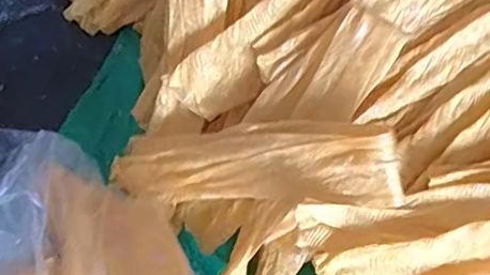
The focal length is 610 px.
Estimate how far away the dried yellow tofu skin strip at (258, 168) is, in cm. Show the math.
Opposite edges: (112, 164), (399, 163)
Actual size ≈ 29.6 cm
Size in pixels = √((399 - 112)² + (164 - 163)²) = 287 px
Depth = focal length × actual size / size in pixels = 610 × 29.6 / 287 = 62.9 cm
